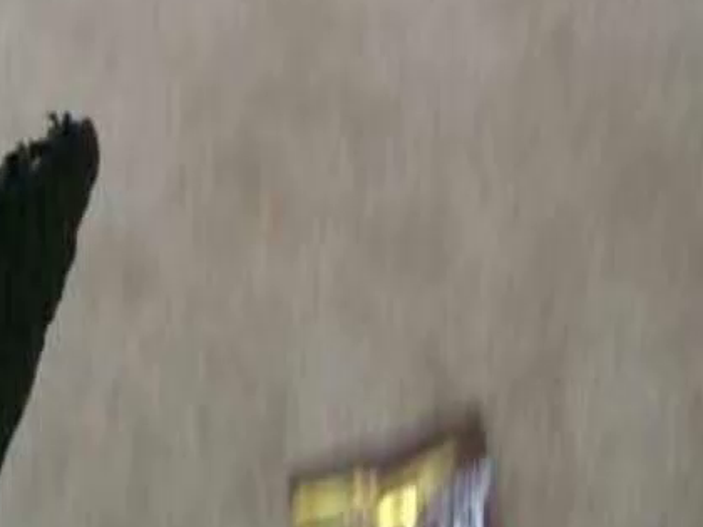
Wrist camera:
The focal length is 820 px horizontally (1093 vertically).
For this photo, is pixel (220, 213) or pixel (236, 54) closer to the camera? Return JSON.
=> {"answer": "pixel (220, 213)"}
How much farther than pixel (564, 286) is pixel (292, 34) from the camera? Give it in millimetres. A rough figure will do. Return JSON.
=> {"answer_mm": 111}
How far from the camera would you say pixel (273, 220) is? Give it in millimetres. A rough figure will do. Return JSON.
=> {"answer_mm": 387}
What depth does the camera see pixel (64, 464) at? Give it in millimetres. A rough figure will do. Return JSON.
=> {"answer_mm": 338}
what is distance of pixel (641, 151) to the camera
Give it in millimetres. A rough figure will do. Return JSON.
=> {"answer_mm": 375}
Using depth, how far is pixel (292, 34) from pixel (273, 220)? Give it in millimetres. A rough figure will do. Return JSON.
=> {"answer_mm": 108}
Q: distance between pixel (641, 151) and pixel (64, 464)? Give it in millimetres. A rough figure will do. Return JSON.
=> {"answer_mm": 274}
